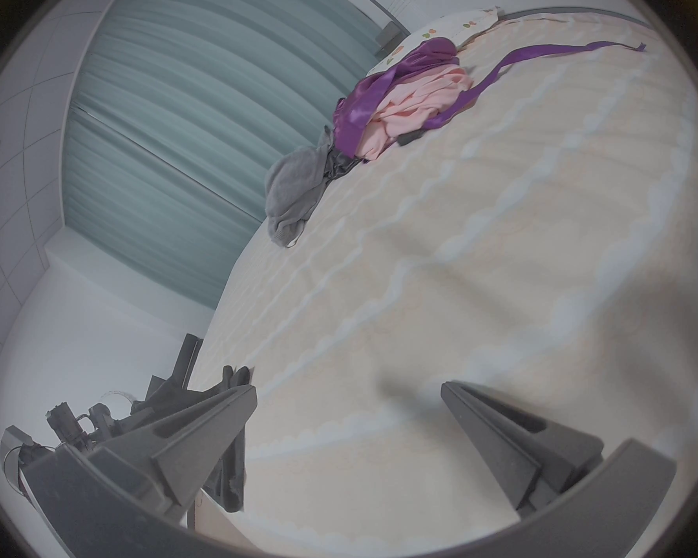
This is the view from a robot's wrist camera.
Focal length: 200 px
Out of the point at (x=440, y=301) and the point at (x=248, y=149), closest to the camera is the point at (x=440, y=301).
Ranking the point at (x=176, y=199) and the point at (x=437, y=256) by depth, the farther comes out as the point at (x=176, y=199).
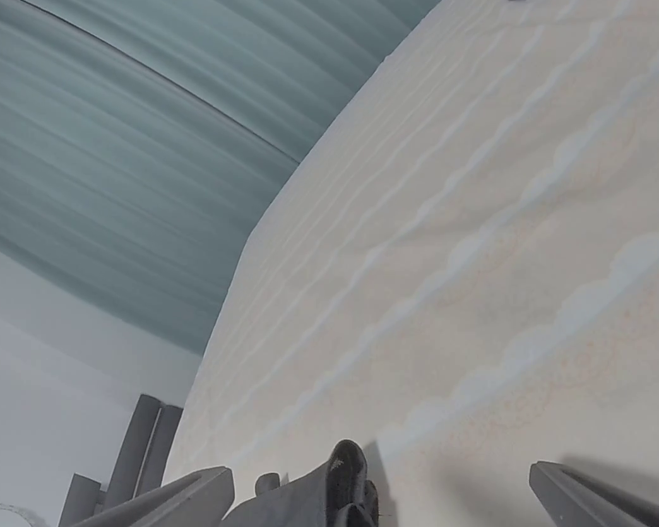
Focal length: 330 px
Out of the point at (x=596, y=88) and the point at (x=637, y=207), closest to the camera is the point at (x=637, y=207).
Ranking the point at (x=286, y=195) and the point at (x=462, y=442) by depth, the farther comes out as the point at (x=286, y=195).
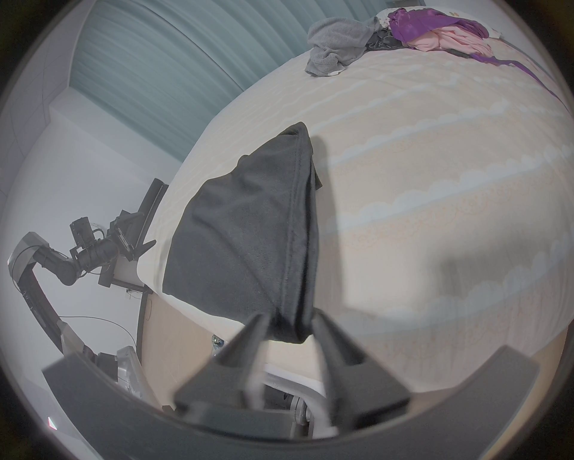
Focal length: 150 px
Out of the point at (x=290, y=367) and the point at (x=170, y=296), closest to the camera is the point at (x=290, y=367).
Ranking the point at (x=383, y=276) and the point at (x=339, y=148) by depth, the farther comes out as the point at (x=339, y=148).
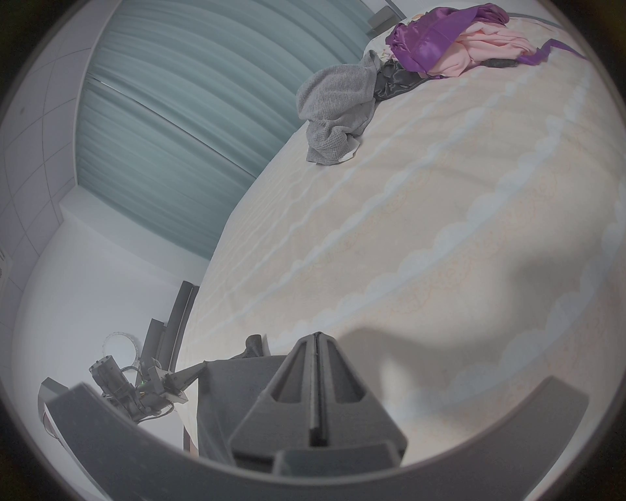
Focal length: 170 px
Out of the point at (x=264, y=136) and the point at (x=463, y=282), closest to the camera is the point at (x=463, y=282).
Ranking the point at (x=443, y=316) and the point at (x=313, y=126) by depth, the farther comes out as the point at (x=313, y=126).
